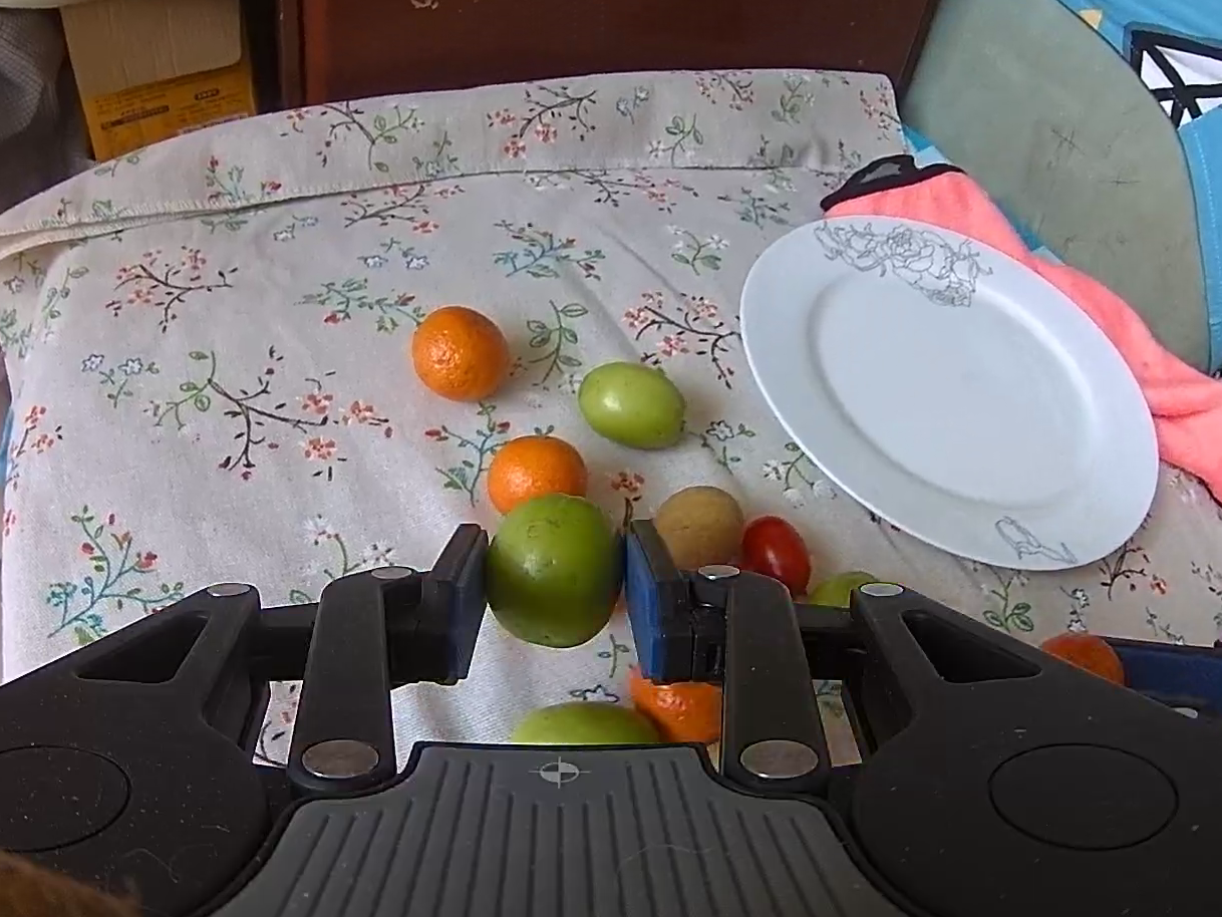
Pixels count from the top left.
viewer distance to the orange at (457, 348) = 0.243 meters
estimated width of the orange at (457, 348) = 0.033 meters
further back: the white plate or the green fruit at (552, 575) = the white plate
